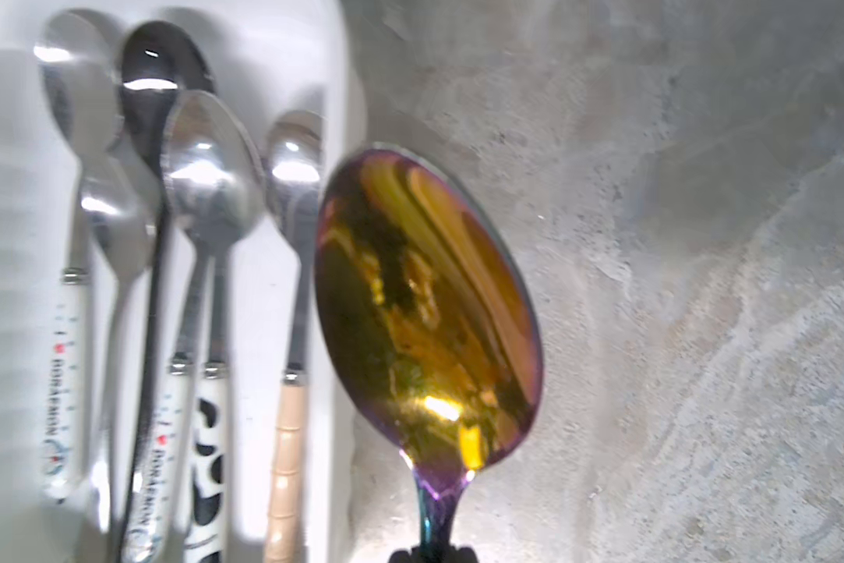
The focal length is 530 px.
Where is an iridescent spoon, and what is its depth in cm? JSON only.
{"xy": [424, 305], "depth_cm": 8.8}
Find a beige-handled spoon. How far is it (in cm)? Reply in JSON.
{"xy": [294, 158], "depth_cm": 18.3}
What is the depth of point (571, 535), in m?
0.198
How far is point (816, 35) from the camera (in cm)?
18.1
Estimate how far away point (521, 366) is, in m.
0.092
